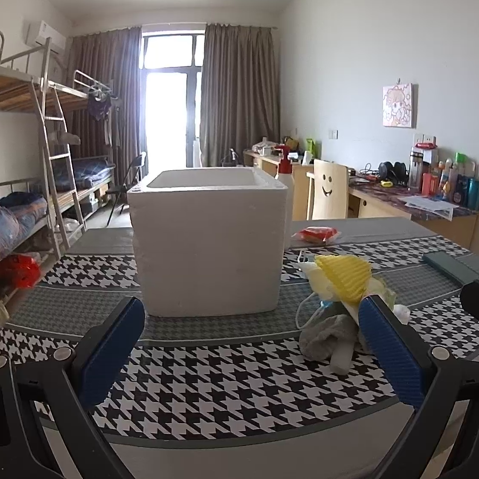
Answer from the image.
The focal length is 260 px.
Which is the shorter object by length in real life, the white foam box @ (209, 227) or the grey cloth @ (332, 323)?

grey cloth

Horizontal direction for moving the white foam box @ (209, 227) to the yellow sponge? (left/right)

right

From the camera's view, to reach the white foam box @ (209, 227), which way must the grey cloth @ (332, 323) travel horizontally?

left

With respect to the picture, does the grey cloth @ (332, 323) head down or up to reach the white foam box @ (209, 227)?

up

